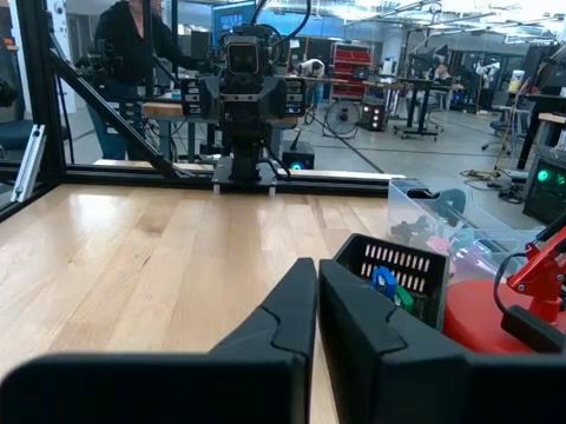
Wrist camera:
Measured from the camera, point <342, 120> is 4.330 meters away.
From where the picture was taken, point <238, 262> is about 0.496 meters away.
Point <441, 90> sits 4.425 meters from the camera.
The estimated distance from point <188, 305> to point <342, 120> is 4.163 meters.
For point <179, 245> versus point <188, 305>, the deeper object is point <179, 245>.
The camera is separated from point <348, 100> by 4.327 meters.
